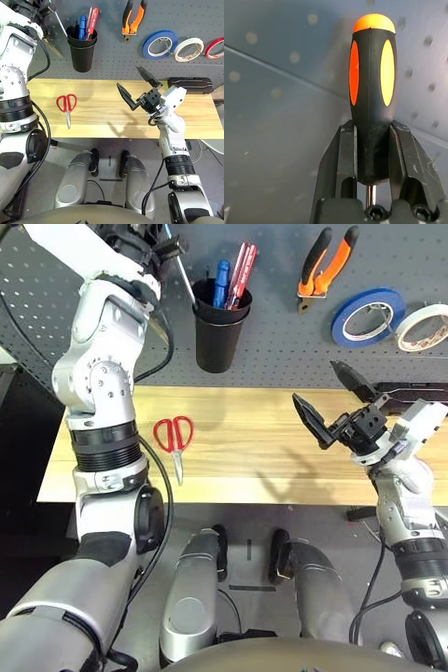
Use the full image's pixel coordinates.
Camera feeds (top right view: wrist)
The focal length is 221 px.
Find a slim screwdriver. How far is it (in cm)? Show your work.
Pixel: (372, 93)
Edges: (372, 14), (372, 184)
Size in pixels = 184 - 14 = 170 px
Real size ≈ 8.5 cm
Distance from the camera = focal length · real size / size in pixels = 221 · 8.5 / 170 = 11.1 cm
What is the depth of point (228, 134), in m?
0.14
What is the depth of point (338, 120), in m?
0.16
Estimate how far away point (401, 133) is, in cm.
10.6
